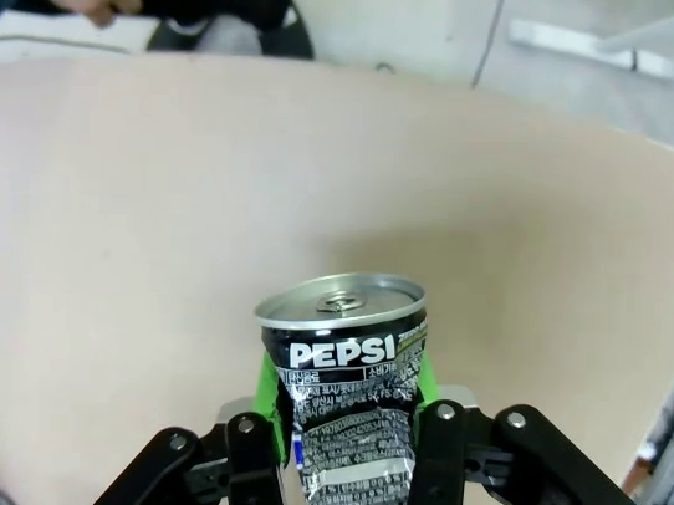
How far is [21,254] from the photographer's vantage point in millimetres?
208

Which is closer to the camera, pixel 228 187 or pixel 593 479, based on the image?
pixel 593 479

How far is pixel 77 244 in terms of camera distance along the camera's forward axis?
0.667 ft

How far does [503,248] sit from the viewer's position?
0.614 feet

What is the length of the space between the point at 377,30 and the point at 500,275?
0.921m

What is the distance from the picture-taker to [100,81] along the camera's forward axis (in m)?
0.182

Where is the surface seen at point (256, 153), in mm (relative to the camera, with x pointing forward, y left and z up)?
(185, 33, 41)

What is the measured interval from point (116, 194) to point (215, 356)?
91 mm

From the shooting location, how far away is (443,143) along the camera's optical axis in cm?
17.8

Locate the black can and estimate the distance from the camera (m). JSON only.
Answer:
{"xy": [343, 384], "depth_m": 0.118}

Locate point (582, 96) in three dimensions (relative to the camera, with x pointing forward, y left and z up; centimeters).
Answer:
(93.9, -59.2, 37.8)

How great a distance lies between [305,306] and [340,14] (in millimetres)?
994

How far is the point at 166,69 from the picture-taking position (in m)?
0.178

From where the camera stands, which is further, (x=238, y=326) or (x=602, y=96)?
(x=602, y=96)

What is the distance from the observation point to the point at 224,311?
0.205 metres

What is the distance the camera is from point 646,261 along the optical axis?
0.181m

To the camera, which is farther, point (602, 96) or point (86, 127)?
point (602, 96)

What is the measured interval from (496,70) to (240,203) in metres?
0.951
